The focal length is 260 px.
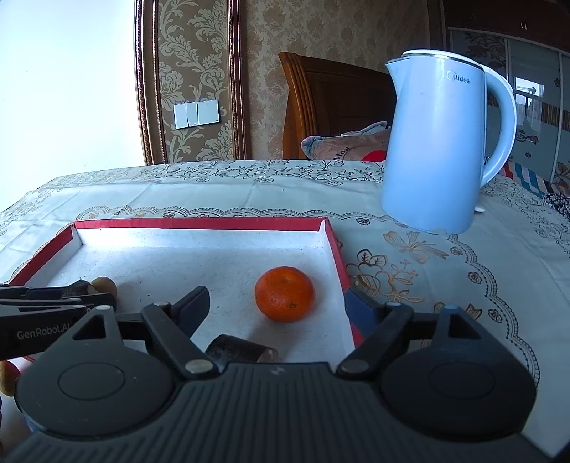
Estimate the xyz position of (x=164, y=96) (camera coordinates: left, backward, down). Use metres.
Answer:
(0.392, -0.794, -0.450)

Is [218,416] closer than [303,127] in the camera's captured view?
Yes

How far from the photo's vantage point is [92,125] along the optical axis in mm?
722

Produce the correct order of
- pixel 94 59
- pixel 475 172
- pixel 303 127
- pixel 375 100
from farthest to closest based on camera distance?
1. pixel 375 100
2. pixel 303 127
3. pixel 94 59
4. pixel 475 172

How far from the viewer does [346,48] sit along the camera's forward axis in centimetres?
128.7

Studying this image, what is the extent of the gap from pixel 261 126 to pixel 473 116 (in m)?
1.00

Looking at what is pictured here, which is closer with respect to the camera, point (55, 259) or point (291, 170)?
point (55, 259)

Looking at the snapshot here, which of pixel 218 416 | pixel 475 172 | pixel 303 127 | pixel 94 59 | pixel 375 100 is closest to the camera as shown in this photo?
pixel 218 416

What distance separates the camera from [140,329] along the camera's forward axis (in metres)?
0.08

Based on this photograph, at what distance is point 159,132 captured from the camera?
0.83 metres

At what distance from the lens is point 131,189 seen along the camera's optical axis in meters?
0.46

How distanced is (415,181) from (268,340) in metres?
0.26

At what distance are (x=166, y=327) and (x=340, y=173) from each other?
0.48 meters

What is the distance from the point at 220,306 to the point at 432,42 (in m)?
3.01

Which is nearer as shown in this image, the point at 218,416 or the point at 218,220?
the point at 218,416

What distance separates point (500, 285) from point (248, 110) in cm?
108.7

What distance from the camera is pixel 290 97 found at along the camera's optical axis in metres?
1.10

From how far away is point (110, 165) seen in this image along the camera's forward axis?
0.81 m

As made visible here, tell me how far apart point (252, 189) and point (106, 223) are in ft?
0.78

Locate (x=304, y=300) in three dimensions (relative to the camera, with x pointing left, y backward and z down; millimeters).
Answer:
(-20, -182, 53)

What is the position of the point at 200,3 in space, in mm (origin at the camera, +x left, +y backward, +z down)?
(287, -700, -831)

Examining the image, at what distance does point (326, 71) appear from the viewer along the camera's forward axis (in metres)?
1.17

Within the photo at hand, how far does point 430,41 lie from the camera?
1836 mm
